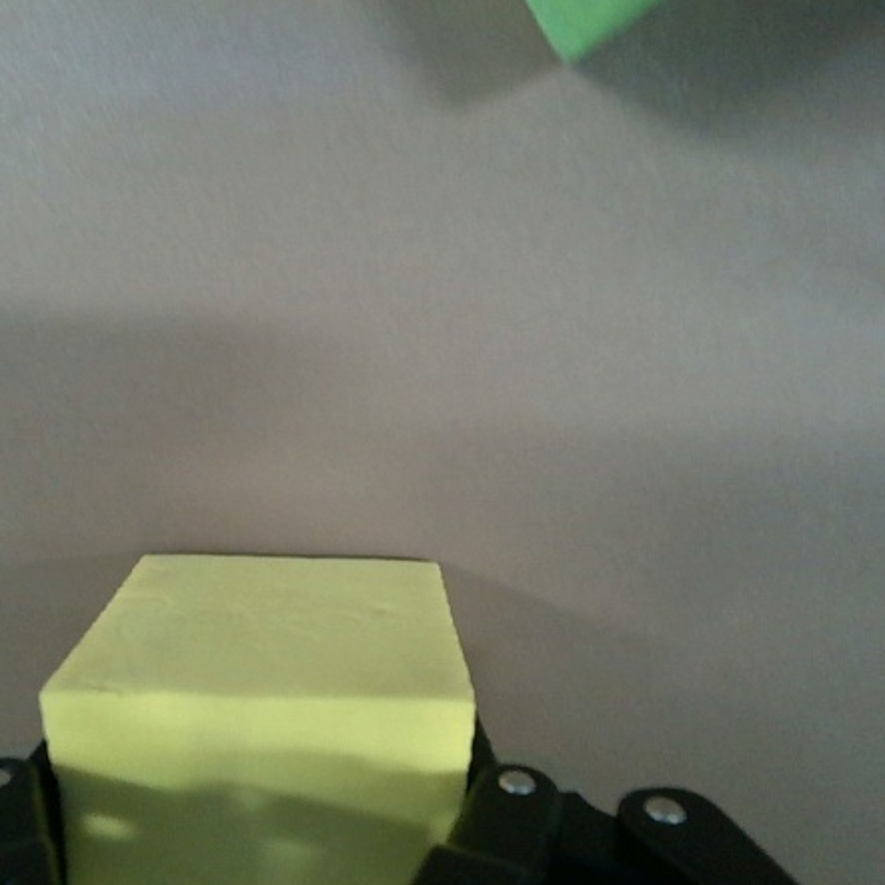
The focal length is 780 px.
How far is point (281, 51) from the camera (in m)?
0.146
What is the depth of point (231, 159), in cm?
15.0
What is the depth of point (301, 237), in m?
0.153
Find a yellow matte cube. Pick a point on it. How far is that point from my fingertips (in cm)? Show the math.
Where the fingertips would meet: pixel (279, 728), depth ≈ 16.4 cm
Yellow matte cube: pixel (257, 721), depth ≈ 11.2 cm
Ahead = object depth − fingertip depth = 11.2 − 16.4 = -5.2 cm
Right of the fingertips ≈ 0.0 cm
Down from the fingertips ≈ -2.1 cm
Distance = √(ahead² + right² + down²) = √((-5.2)² + 0.0² + (-2.1)²) = 5.6 cm
